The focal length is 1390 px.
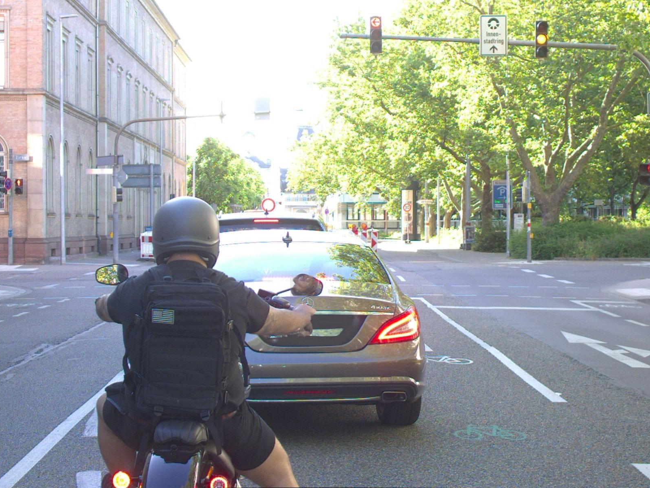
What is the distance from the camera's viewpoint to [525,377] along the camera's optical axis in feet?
44.9

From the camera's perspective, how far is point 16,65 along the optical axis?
159ft

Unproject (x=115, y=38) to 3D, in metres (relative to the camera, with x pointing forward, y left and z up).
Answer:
(60.58, 9.11, 8.89)

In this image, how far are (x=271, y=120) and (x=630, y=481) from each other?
44164mm

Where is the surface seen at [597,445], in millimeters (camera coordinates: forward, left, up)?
(9617, -1878, -1380)

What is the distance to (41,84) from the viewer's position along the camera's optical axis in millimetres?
48197

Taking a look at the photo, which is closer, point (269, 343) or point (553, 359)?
point (269, 343)

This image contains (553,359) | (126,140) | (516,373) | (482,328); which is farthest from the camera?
(126,140)

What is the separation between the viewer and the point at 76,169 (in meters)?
48.7

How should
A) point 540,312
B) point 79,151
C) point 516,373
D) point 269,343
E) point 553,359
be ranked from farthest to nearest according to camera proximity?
point 79,151 → point 540,312 → point 553,359 → point 516,373 → point 269,343

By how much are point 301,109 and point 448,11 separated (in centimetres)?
679

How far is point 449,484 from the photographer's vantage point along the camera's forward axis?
321 inches

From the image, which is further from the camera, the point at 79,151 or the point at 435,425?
the point at 79,151

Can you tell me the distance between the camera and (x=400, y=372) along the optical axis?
9.21 metres

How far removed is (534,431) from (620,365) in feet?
17.0

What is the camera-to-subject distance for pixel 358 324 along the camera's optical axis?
30.1ft

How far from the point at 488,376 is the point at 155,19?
2496 inches

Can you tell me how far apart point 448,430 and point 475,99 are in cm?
4814

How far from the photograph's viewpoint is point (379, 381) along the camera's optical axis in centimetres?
914

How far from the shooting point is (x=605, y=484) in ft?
26.7

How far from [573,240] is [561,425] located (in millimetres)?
44843

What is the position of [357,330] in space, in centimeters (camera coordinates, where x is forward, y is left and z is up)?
(910, -21, -56)

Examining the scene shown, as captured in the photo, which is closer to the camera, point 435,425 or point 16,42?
point 435,425
